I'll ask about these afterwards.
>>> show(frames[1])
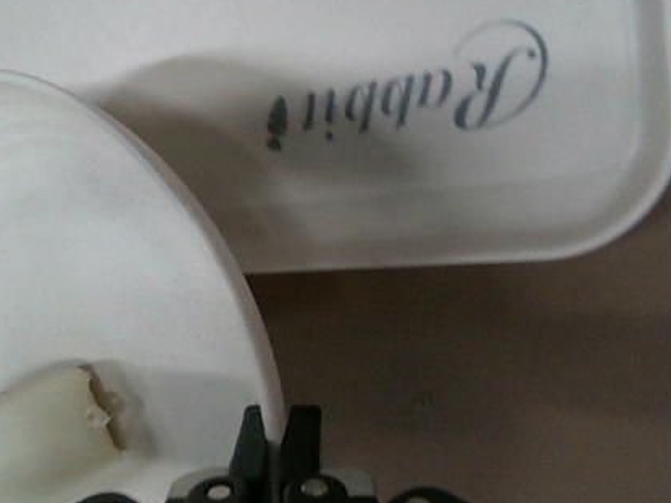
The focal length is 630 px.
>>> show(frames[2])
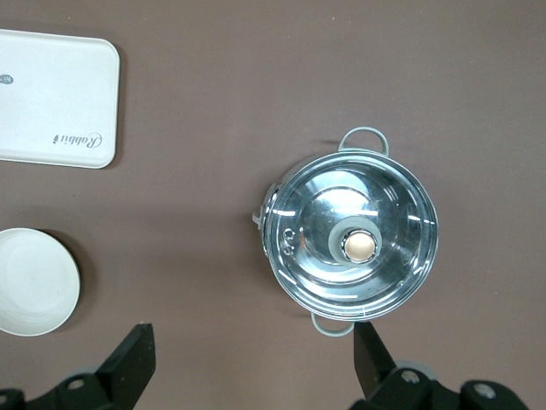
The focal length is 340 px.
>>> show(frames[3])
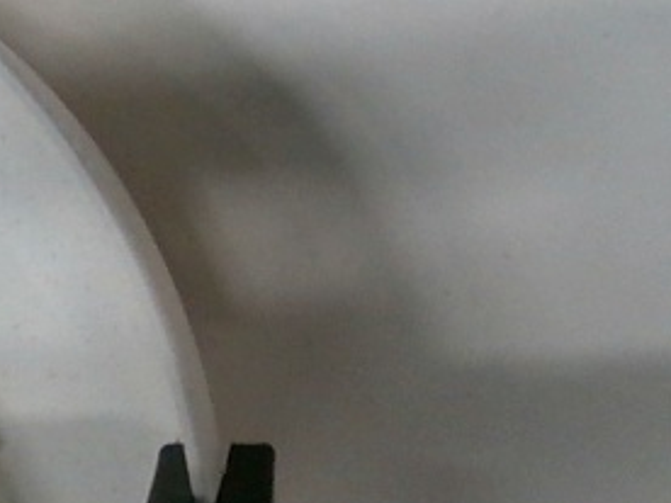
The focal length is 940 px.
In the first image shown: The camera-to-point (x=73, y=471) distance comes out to 19.3 centimetres.
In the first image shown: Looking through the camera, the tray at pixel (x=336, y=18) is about 17.8 centimetres away.
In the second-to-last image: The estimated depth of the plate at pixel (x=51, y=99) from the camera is 58.9 centimetres.
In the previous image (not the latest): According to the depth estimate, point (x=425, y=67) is 57.3 centimetres from the camera.
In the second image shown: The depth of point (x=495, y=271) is 60.6 centimetres.
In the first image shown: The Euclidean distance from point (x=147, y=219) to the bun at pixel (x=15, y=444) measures 8.2 centimetres.
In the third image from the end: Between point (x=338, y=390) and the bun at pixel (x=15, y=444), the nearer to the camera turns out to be the bun at pixel (x=15, y=444).
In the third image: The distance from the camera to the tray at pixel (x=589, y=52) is 14.9 centimetres.
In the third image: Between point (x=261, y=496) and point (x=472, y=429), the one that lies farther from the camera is point (x=472, y=429).
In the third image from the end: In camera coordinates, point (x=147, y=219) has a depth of 17.2 centimetres.
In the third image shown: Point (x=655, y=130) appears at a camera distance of 14.9 centimetres.
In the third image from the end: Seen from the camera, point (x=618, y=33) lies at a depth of 15.3 centimetres.
